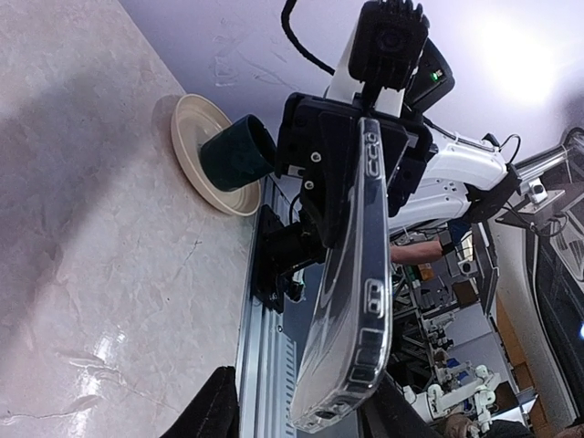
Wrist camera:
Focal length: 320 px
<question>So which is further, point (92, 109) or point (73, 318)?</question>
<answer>Point (92, 109)</answer>
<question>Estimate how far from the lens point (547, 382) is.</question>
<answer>~3.36 metres</answer>
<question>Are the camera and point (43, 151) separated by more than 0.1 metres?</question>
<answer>Yes</answer>
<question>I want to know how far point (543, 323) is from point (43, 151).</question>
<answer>~5.34 metres</answer>
